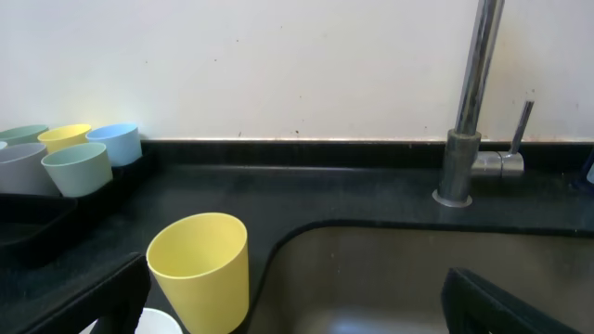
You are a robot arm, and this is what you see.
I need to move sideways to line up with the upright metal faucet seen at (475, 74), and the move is 194 millimeters to the right.
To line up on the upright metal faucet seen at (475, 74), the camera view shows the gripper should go up.
